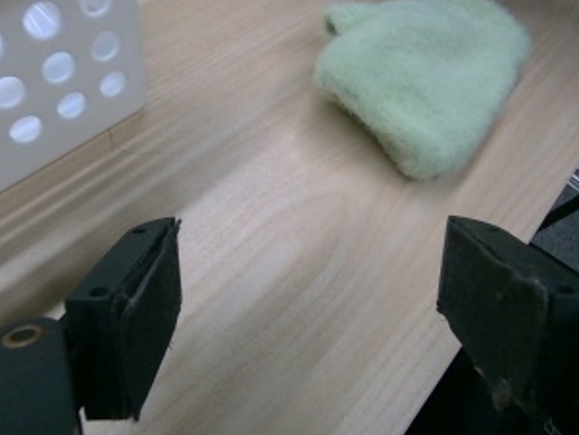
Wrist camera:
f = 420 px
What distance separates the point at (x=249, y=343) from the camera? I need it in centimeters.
approx. 12.5cm
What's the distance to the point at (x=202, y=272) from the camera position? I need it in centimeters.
approx. 13.3cm
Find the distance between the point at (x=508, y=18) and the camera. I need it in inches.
approx. 7.8in
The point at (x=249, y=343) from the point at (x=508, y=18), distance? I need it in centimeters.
approx. 19.0cm
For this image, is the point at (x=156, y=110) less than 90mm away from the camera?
no
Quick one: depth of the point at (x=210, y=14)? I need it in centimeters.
approx. 19.2cm
